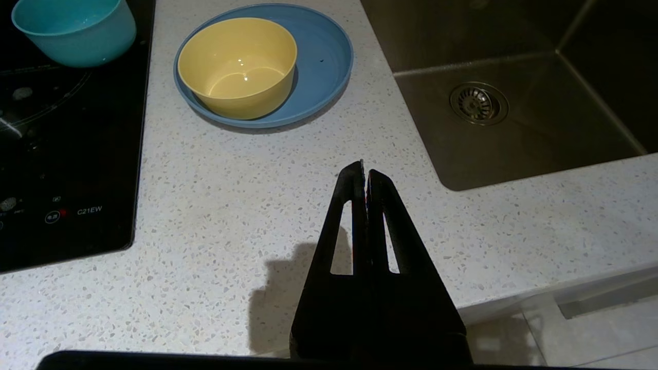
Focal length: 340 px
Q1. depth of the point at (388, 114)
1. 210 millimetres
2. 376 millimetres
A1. 2. 376 millimetres

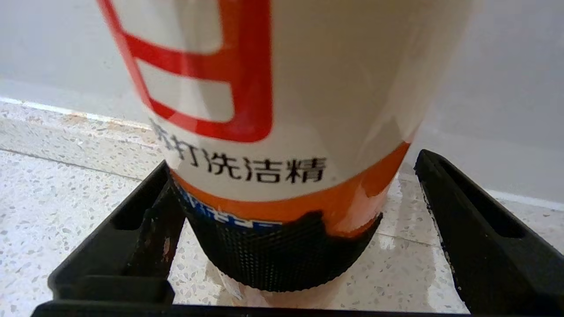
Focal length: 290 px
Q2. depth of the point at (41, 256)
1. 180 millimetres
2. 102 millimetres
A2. 1. 180 millimetres

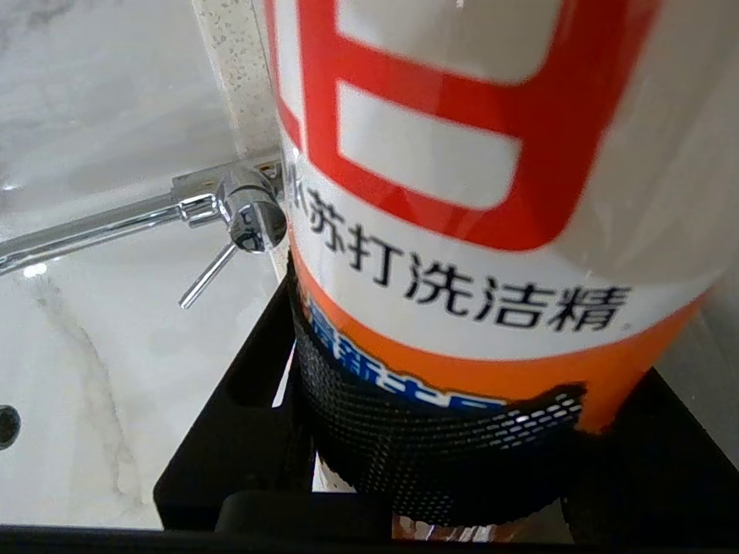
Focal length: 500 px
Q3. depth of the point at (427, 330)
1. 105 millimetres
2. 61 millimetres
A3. 2. 61 millimetres

